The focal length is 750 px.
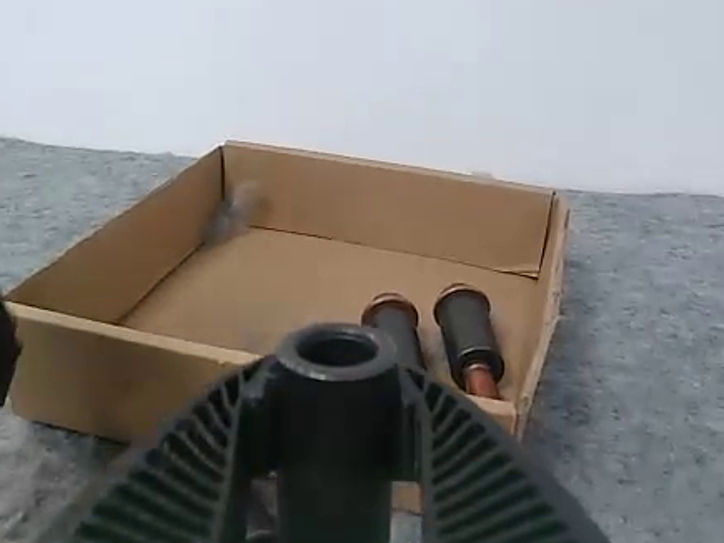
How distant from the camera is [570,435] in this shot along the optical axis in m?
0.237

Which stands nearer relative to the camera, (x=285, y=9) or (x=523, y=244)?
(x=523, y=244)

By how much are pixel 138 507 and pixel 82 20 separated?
15.80 inches

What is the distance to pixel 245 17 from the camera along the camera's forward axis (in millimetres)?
407

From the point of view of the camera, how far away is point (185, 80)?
43.2 cm

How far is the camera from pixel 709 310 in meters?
0.303

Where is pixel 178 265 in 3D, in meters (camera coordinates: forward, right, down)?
(0.320, -0.077, -0.003)

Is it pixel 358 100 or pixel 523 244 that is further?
pixel 358 100

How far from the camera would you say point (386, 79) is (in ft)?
1.335

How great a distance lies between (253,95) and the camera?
0.428 m

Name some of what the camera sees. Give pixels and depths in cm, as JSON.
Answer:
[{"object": "black sleeve", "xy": [333, 455], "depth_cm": 11.7}]

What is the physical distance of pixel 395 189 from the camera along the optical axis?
1.055ft

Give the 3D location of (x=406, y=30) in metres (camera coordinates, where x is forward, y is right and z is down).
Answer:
(0.392, 0.024, -0.128)

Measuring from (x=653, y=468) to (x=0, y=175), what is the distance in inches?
14.34

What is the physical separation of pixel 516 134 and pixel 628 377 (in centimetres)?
18.1

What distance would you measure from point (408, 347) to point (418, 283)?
0.201 ft

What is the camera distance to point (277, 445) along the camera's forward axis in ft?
0.395

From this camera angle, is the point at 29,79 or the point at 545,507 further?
the point at 29,79
